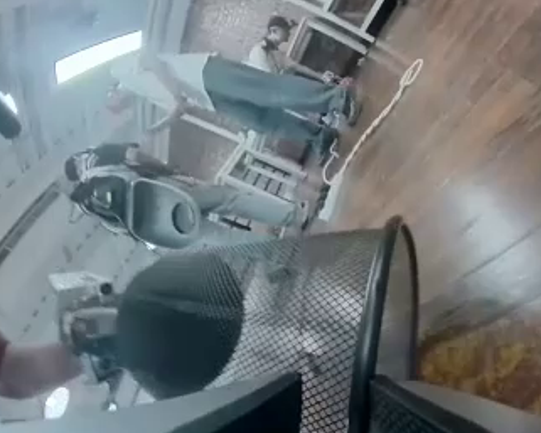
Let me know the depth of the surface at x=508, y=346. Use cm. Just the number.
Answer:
12.6
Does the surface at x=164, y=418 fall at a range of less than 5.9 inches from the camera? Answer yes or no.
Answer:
Yes.
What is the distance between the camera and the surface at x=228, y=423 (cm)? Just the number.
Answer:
6.0
